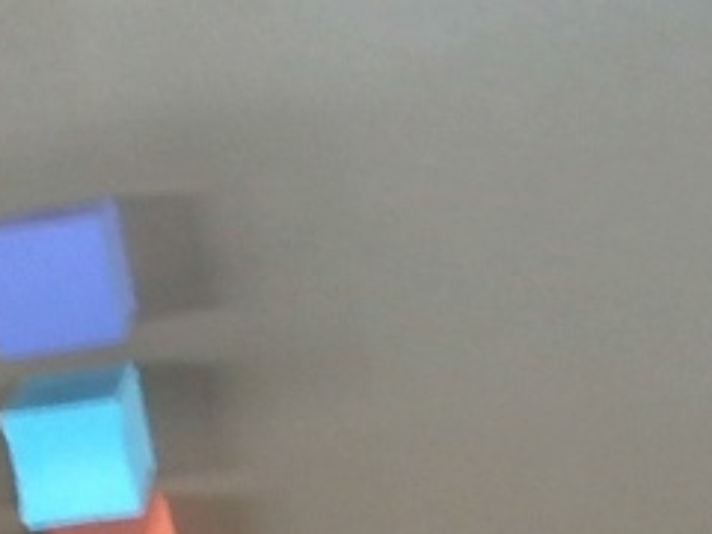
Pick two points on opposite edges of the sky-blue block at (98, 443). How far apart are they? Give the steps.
Physical size ≈ 7.0 cm
Edge pixels: (12, 460), (149, 434)
Size in pixels = √((149 - 12)² + (460 - 434)²) = 139 px
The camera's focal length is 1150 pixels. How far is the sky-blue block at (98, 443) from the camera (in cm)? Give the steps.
Distance from the camera = focal length × physical size / size in pixels = 1150 × 7.0 / 139 = 57.9 cm
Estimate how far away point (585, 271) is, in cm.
59.4
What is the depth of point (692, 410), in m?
0.615
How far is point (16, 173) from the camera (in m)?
0.581
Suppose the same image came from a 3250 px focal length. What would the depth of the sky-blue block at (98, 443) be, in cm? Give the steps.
Distance from the camera = focal length × physical size / size in pixels = 3250 × 7.0 / 139 = 163.7 cm
